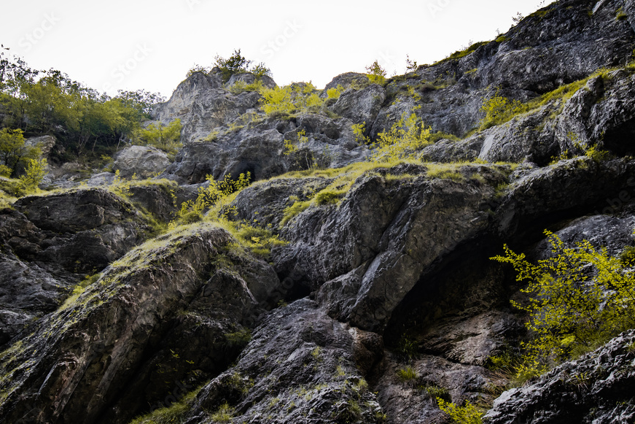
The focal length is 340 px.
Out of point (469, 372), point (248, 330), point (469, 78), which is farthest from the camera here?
point (469, 78)

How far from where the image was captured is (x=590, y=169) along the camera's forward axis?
1025 centimetres

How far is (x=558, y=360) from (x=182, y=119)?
39.6 m

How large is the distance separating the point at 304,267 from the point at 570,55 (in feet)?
54.3

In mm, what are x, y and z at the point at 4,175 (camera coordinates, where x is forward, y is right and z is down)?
(20437, -19470, -2281)

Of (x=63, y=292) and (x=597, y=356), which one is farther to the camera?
(x=63, y=292)

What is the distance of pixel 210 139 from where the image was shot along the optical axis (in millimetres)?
27026

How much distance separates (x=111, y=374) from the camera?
875cm

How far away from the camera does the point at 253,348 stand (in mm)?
9945

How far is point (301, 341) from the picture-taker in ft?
31.4

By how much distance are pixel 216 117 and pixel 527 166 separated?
28349mm

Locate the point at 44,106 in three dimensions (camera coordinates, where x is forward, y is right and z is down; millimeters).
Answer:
(30673, -25465, -9791)

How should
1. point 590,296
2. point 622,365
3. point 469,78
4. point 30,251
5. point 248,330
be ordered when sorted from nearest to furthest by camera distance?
point 622,365 < point 590,296 < point 248,330 < point 30,251 < point 469,78

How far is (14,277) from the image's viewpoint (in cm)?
1199

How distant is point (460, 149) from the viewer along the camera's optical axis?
16.6 metres

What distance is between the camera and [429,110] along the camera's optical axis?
22.5 m

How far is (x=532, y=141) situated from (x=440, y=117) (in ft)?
29.3

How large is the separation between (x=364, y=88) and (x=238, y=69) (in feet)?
70.3

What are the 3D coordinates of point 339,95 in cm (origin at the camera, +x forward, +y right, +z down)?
(2894, 180, -980)

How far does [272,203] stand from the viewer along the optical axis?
57.2 feet

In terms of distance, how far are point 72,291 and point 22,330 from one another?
2.07 meters

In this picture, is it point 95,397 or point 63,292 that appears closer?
point 95,397

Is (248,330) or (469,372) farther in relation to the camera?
(248,330)
